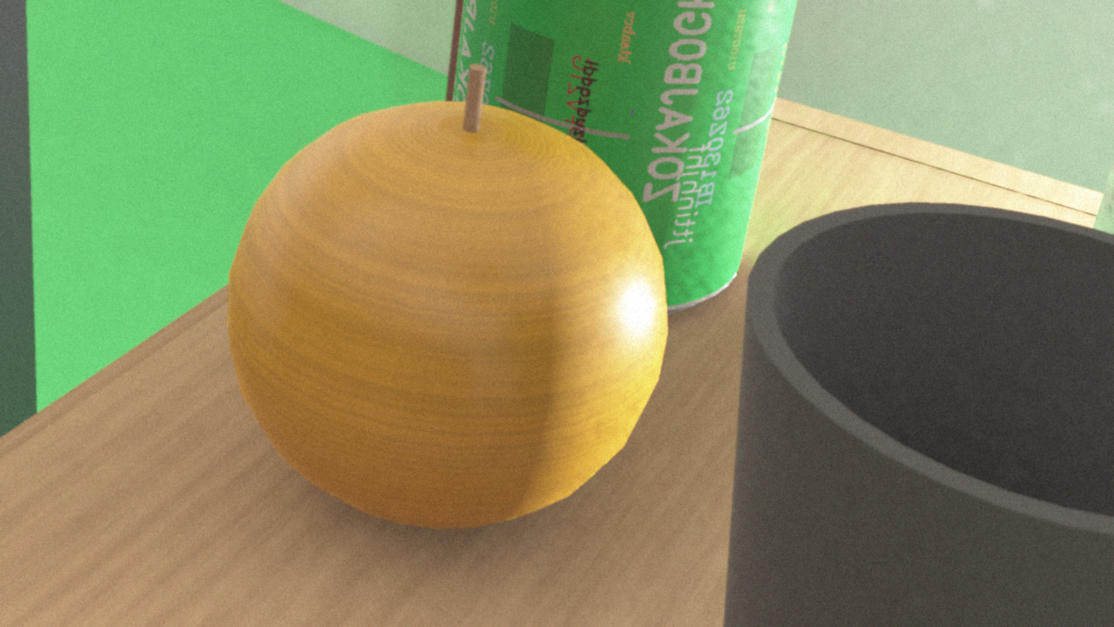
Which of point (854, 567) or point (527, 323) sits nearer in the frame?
point (854, 567)

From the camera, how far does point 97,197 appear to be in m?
3.04

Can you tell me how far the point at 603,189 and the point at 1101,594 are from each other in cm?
11.5

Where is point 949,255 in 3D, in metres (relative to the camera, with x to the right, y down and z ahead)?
(0.051, -0.007, 0.217)

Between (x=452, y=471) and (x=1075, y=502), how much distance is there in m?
0.09

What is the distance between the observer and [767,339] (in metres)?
0.18

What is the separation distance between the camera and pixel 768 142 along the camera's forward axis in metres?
0.43

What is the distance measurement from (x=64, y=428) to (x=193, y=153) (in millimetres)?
3046

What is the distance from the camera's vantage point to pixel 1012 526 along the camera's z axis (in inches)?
6.27

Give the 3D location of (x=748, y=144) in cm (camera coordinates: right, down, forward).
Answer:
(3.8, -3.4, 33.3)

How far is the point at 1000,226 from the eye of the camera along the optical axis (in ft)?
0.71

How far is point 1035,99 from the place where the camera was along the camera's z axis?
9.555 feet

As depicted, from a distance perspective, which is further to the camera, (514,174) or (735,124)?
(735,124)

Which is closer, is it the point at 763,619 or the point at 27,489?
the point at 763,619

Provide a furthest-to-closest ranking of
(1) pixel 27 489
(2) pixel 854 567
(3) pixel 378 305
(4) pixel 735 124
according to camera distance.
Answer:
1. (4) pixel 735 124
2. (1) pixel 27 489
3. (3) pixel 378 305
4. (2) pixel 854 567

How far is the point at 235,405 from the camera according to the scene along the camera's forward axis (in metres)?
0.30

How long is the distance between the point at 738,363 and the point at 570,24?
0.08 meters

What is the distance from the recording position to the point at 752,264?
1.223 feet

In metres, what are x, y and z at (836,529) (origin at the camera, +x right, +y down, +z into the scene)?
(0.029, 0.022, 0.173)

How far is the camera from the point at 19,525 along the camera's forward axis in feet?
0.86

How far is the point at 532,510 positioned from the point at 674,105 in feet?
0.30

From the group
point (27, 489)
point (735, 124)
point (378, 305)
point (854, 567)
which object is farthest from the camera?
point (735, 124)

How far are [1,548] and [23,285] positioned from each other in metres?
0.91
